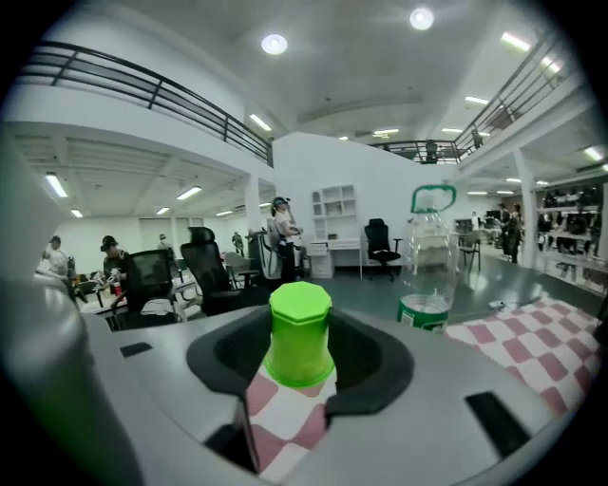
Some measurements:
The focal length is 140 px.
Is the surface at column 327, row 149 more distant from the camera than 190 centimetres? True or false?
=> true
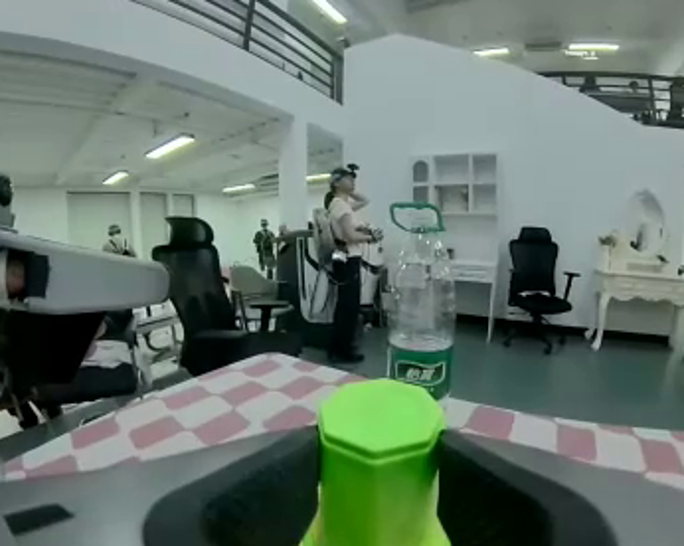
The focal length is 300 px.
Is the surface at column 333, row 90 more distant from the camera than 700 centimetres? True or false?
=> false
